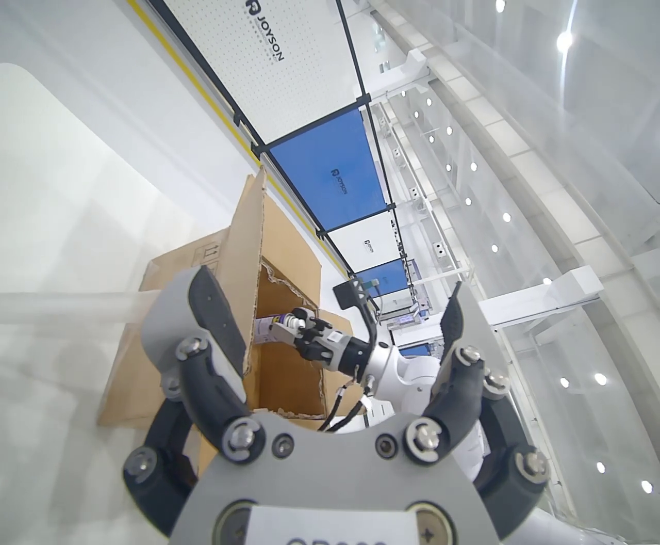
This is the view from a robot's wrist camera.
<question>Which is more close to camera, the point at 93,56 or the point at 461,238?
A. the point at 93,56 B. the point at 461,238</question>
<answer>A</answer>
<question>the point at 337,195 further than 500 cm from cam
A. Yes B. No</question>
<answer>B</answer>
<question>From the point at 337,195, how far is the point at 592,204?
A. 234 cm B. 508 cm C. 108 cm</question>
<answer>B</answer>
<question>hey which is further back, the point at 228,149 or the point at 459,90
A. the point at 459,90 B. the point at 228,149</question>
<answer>A</answer>
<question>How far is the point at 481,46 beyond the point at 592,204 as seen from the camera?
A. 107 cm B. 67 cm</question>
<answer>B</answer>
